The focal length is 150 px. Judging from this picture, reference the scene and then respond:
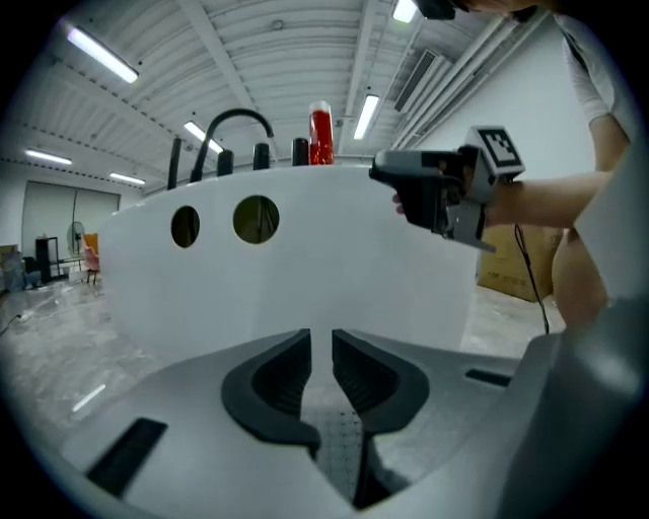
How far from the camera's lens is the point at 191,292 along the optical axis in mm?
314

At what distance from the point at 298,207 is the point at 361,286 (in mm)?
218

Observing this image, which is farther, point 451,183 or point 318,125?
point 318,125

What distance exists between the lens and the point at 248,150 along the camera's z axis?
10.399ft

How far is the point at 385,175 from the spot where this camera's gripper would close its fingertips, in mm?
193

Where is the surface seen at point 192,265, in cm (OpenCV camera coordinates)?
(-32.6, 1.8, 30.9)

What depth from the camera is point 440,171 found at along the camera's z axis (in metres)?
0.132

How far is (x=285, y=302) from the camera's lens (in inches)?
12.86

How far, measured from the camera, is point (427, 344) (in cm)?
35.5

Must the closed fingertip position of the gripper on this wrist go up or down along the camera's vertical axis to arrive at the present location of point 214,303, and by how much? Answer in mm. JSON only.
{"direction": "down", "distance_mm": 58}

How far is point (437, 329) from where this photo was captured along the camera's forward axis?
35.4 centimetres

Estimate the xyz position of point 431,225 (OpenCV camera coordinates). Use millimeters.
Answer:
(154, -47, 191)

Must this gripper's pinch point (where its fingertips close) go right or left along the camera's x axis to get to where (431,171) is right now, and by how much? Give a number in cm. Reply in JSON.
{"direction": "right", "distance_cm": 11.1}

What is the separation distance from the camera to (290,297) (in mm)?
326

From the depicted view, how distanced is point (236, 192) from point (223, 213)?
57 millimetres

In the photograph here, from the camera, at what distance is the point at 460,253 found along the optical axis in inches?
13.15

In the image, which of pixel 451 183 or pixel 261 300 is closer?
pixel 451 183

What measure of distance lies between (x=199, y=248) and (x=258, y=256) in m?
0.158

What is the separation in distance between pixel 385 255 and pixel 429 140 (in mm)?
4073

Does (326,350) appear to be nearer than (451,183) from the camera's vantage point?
No

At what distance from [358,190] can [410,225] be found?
0.144 metres

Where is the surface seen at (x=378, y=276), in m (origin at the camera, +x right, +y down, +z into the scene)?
(0.122, 0.041, 0.330)

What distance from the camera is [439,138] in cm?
220.7

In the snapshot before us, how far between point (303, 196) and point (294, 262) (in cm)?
14.1

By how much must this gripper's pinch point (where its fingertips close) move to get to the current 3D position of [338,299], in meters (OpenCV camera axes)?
(0.023, 0.039, 0.221)
